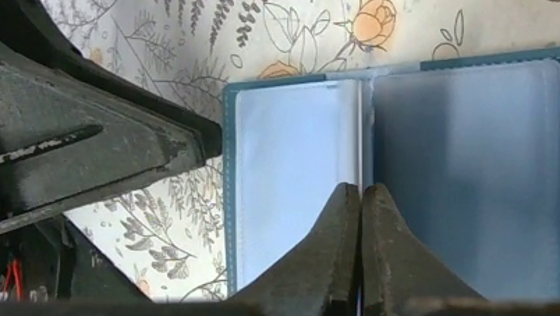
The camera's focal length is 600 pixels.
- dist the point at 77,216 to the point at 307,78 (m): 0.222
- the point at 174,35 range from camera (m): 0.292
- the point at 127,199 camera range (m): 0.333
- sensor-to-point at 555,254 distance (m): 0.139
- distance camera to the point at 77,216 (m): 0.386
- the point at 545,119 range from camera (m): 0.139
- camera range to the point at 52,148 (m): 0.224
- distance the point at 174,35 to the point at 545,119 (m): 0.197
